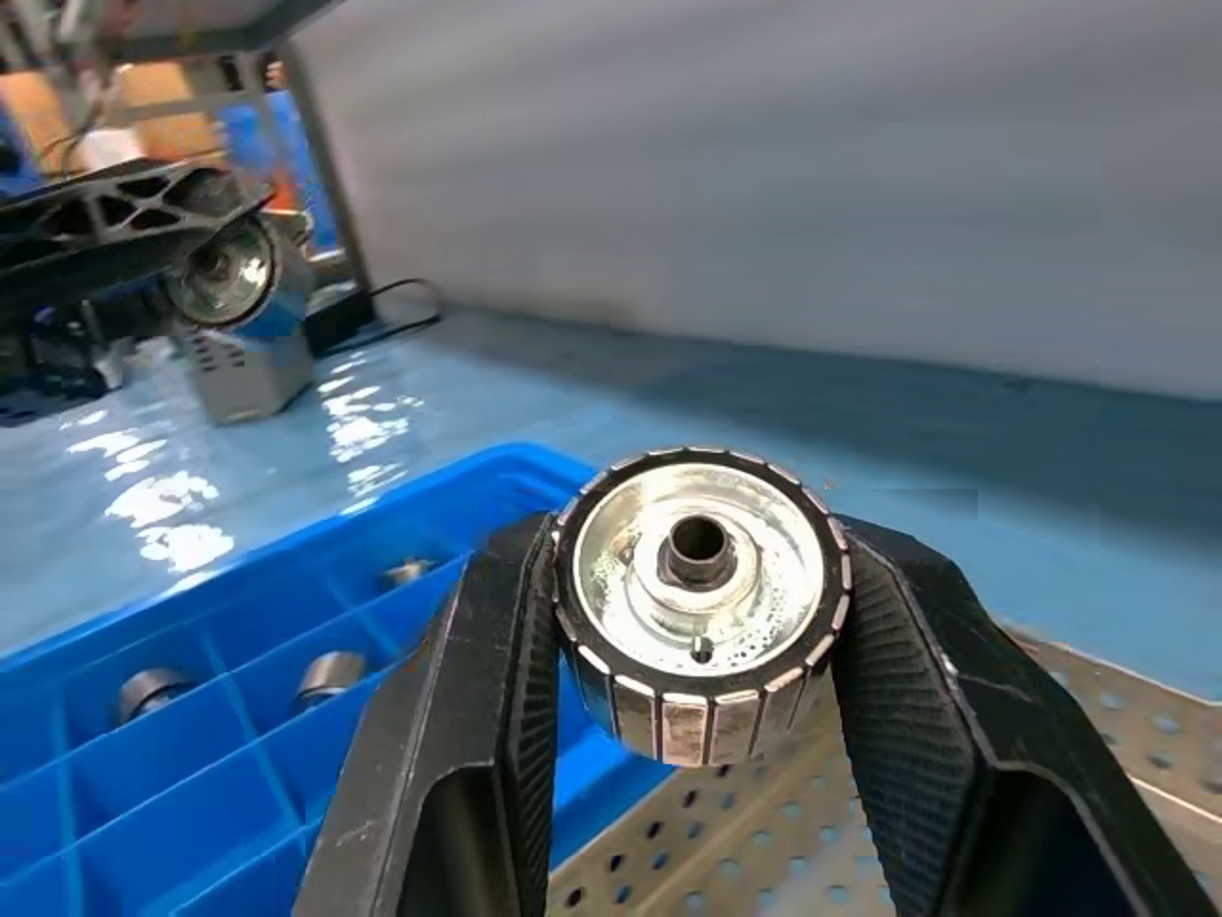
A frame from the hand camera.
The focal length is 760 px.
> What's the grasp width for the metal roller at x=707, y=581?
About 3.1 cm.
